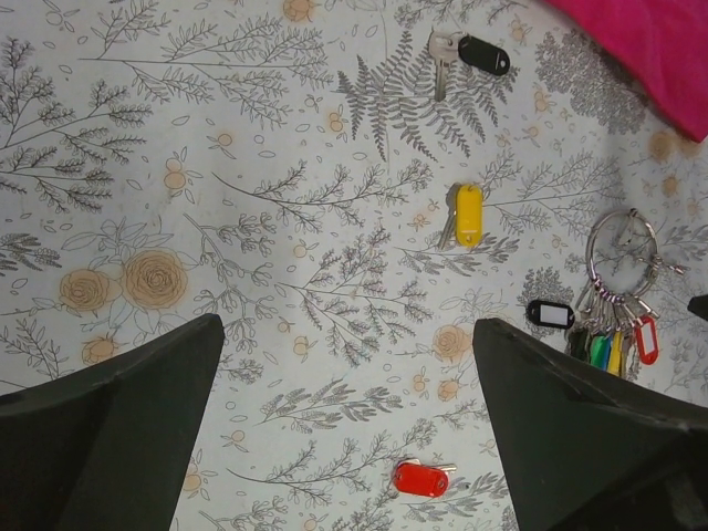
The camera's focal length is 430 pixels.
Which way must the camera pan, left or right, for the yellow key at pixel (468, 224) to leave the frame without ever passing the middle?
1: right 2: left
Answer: 2
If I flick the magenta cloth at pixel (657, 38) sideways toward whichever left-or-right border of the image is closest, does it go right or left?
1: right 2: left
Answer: 1
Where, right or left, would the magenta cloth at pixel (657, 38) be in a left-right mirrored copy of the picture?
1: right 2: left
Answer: 2
